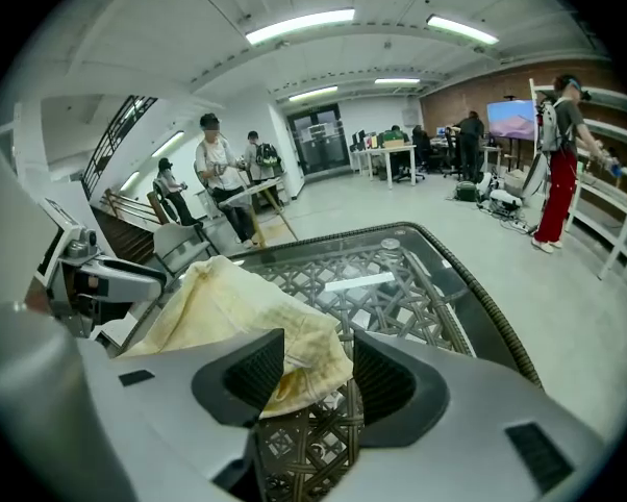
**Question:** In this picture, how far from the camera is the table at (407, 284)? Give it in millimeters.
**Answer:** about 183 mm

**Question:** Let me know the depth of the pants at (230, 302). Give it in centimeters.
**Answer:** about 19.1 cm

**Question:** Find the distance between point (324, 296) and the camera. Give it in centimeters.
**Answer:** about 21.0 cm

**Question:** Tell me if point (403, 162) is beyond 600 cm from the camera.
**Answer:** no

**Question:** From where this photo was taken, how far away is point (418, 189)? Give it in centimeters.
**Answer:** about 248.2 cm

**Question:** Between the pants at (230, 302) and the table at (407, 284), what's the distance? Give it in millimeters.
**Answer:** about 234 mm

